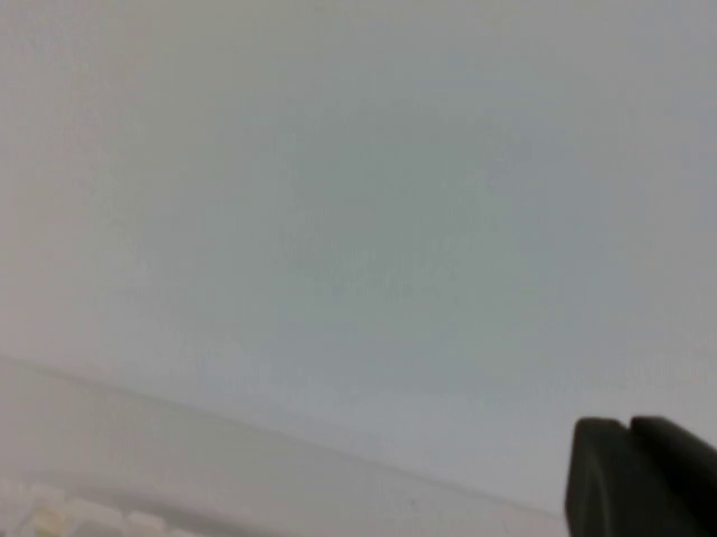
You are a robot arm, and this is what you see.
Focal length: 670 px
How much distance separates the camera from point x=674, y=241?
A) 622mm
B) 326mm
B
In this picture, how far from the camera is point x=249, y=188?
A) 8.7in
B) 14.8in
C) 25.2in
B
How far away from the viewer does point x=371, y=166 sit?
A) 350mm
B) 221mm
A
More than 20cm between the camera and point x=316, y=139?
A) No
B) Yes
B
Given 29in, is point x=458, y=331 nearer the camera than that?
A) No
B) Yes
B
